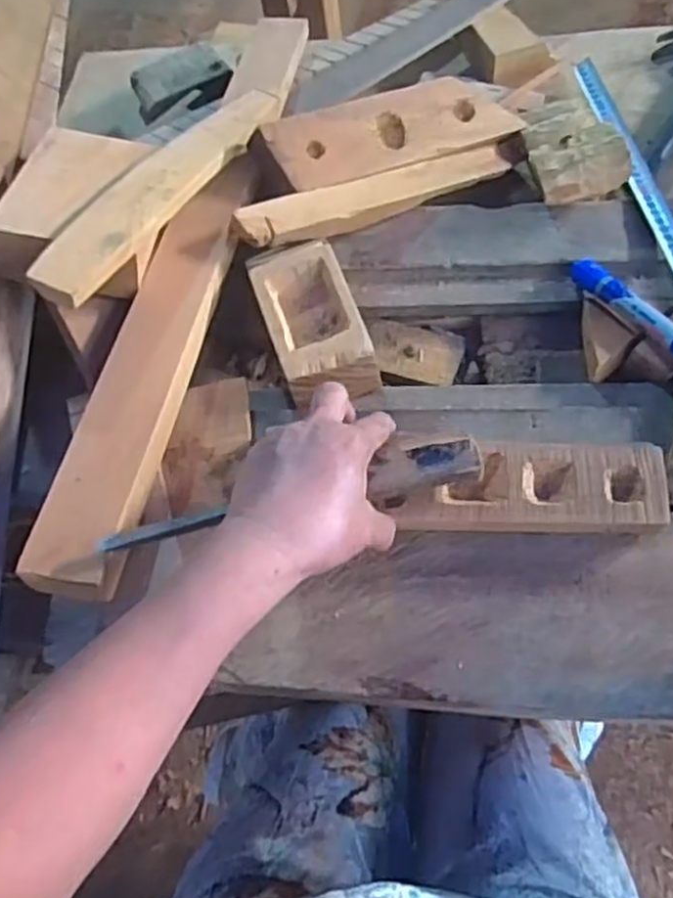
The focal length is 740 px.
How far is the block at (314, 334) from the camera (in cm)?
54.1
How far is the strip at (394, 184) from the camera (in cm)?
60.4
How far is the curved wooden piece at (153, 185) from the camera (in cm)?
55.1
